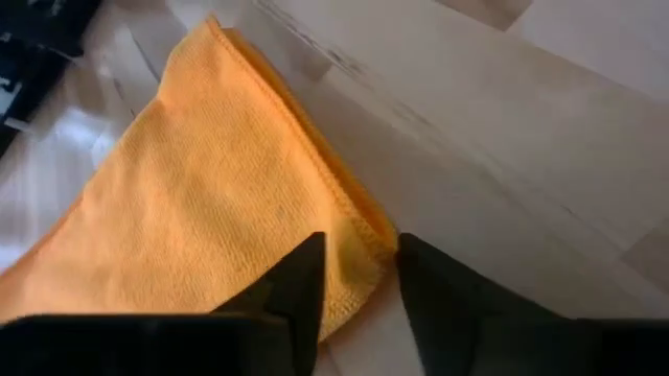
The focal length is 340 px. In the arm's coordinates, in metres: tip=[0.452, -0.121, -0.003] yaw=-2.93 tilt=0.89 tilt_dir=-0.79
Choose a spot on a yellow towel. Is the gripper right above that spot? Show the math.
Yellow towel: at (222, 181)
Going straight down, the gripper lands at: (370, 250)
Error right in the image: about -0.080 m
Error up in the image: about 0.043 m
Image right, in the arm's axes = (cos(yaw), sin(yaw)) = (cos(-2.93), sin(-2.93)) = (-0.978, -0.210)
Image up, in the arm's axes = (-sin(yaw), cos(yaw)) = (0.210, -0.978)
Move = error right * image right + error up * image up = -0.080 * (-0.978, -0.210) + 0.043 * (0.210, -0.978) = (0.087, -0.025) m
New position = tip + move = (0.452, -0.121) + (0.087, -0.025) = (0.539, -0.146) m
Length of the move = sqrt(0.087^2 + (-0.025)^2) = 0.091 m
Lined up (within 0.02 m)? 0.091 >= 0.02, so no
